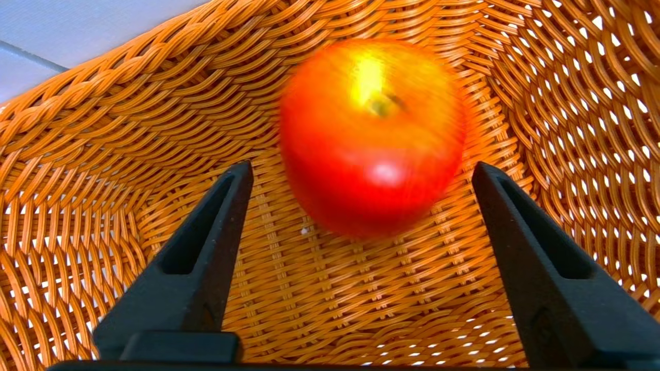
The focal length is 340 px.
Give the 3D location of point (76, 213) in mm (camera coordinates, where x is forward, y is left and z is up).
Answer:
(183, 141, -13)

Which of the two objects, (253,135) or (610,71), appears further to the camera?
(253,135)

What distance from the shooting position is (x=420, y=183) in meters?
0.131

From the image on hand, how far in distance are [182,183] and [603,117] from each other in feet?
0.718

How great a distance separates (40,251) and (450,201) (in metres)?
0.216

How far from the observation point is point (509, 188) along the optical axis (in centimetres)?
11.5

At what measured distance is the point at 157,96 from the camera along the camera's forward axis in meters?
0.146

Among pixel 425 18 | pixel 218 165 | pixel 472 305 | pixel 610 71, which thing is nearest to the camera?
pixel 610 71

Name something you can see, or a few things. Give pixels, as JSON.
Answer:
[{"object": "red apple", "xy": [370, 133]}]

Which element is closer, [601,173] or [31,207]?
[601,173]

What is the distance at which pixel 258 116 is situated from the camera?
18.3cm

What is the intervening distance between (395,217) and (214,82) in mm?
100

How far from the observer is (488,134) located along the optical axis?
0.189 meters

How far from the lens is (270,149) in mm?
205

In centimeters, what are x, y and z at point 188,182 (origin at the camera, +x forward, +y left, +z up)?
(21.0, 9.0, 0.5)

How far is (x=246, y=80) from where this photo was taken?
6.16 inches

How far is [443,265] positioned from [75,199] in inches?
8.06

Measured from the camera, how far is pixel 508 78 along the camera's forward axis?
0.175 m
